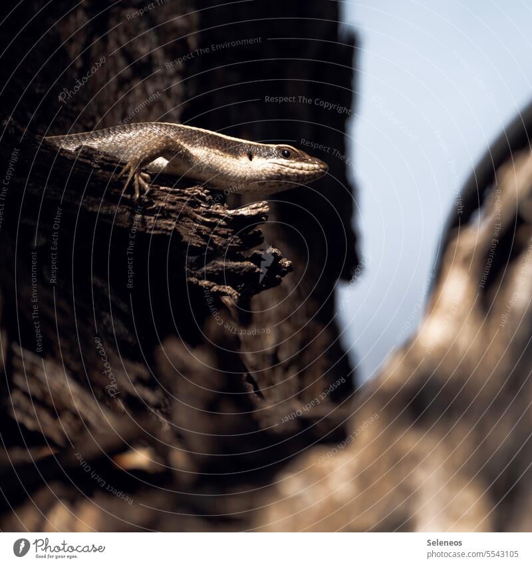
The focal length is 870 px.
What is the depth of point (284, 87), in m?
0.236
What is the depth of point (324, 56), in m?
0.239
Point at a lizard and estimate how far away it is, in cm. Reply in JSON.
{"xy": [198, 158], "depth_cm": 21.6}
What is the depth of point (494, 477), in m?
0.214
